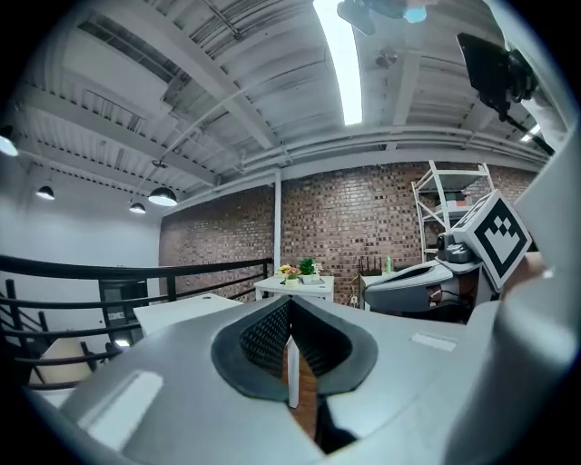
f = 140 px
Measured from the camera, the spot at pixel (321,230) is 207 centimetres away.
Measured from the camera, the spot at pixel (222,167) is 285 centimetres away.
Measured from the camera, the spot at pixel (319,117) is 167 centimetres away.
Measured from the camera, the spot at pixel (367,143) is 168 centimetres away.
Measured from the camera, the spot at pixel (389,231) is 170 centimetres away.
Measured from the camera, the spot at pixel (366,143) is 169 centimetres away.
